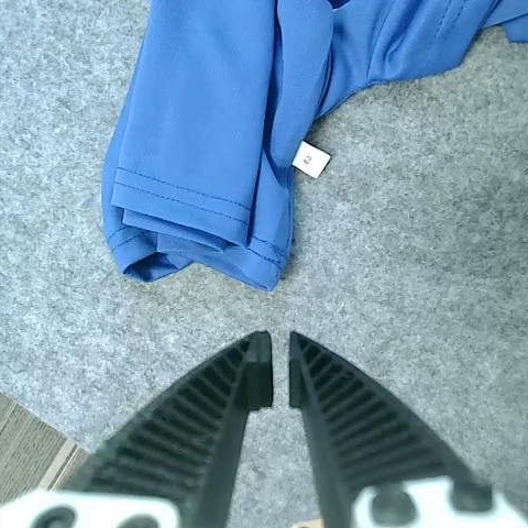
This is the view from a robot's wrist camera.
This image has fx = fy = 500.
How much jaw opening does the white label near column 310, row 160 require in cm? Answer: about 1.3 cm
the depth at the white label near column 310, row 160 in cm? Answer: about 20.4 cm
